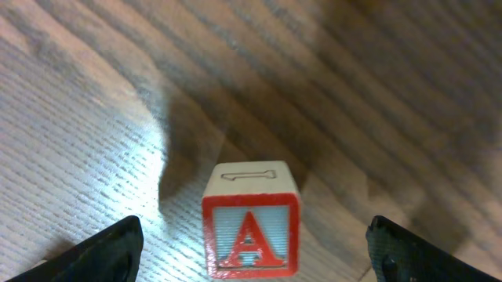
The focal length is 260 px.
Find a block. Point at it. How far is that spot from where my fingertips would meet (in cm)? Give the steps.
Where the fingertips would meet: at (250, 231), depth ≈ 9.5 cm
Block: at (252, 195), depth ≈ 7.5 cm
Ahead = object depth - fingertip depth = 7.5 - 9.5 = -2.0 cm
Right of the fingertips ≈ 0.1 cm
Down from the fingertips ≈ -1.8 cm
Straight-line distance = √(ahead² + right² + down²) = √((-2.0)² + 0.1² + (-1.8)²) = 2.7 cm
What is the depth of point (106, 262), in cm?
7.7
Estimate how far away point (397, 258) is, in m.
0.074
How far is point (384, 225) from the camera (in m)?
0.084
